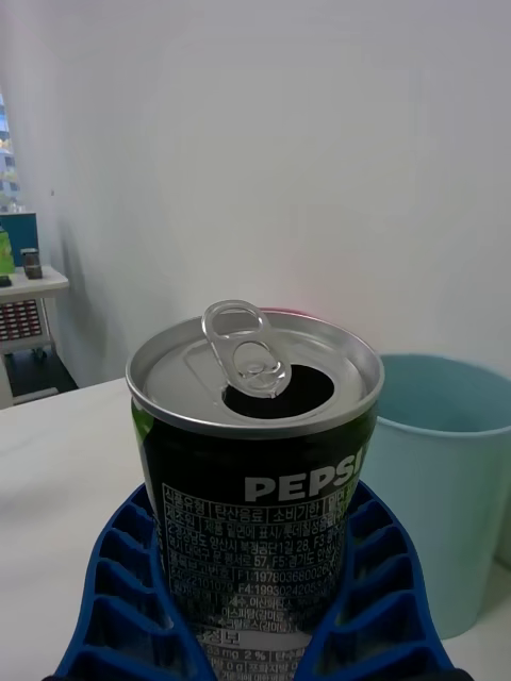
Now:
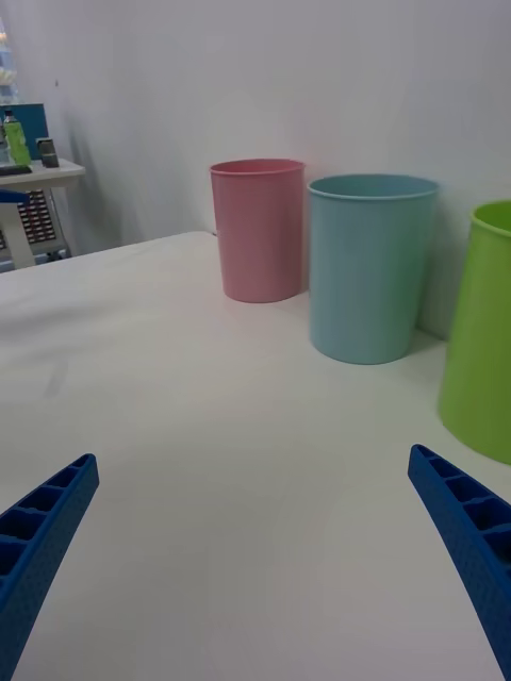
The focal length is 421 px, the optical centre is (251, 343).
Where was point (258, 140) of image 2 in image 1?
[259, 281]
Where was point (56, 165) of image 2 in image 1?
[39, 276]
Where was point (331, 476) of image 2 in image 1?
out of view
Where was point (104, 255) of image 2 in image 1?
[74, 399]
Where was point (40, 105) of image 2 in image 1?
[33, 215]
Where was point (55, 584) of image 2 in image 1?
out of view
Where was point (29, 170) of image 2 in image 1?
[9, 282]
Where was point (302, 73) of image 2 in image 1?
[315, 219]
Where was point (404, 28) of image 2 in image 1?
[451, 188]
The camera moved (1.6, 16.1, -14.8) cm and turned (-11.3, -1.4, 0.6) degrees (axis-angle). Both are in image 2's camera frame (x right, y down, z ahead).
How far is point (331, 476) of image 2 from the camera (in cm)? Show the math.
Same point in image 1: out of view, so can't triangulate
Estimated depth ≈ 40.6 cm
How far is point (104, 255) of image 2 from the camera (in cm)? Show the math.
Same point in image 1: (74, 399)
Lens distortion: small
Without the rotation = (74, 399) rotated by (11.3, 1.4, -0.6) degrees = (87, 317)
Shift in y = 317 - 255 = 62 px
Pixels from centre = 317 - 343 = -26 px
Depth = (focal length * move down - pixels from centre * move ahead) / shift = (421 * 16.1 - (-26) * (-14.8)) / 62 = (6778.1 - 384.8) / 62 = 6393.3 / 62 = 103.1 cm
